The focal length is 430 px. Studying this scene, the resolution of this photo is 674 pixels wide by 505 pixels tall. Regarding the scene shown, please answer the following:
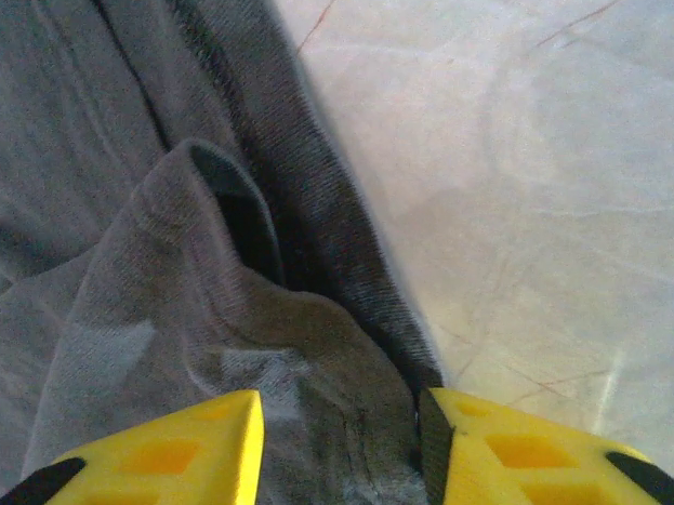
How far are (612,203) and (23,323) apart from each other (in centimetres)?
19.6

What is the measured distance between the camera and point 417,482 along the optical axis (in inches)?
3.80

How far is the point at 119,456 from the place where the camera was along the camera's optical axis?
64mm

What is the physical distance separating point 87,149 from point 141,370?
69mm

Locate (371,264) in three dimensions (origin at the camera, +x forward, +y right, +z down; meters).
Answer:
(0.091, 0.007, 0.003)

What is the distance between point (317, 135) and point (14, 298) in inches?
5.74

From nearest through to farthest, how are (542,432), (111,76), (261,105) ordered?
(542,432) → (261,105) → (111,76)

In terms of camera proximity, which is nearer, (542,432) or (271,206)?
(542,432)

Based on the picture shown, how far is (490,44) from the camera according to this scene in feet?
0.226

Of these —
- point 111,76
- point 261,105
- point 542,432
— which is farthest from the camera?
point 111,76

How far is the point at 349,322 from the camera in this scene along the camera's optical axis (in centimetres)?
9.3

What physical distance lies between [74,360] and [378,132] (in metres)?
0.114

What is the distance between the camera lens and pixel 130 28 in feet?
0.340

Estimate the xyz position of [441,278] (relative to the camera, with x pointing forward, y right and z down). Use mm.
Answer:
(87, 22, 5)

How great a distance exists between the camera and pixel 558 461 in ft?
0.209

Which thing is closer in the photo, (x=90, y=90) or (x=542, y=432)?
(x=542, y=432)

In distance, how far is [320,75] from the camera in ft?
0.281

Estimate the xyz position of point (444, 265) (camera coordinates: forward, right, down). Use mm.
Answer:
(86, 22, 3)

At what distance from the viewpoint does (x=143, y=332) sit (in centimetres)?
12.1

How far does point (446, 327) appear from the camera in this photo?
0.297 ft

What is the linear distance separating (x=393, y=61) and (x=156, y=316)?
3.49 inches

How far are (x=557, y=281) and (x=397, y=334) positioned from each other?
0.111 feet

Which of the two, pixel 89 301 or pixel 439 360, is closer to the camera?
pixel 439 360
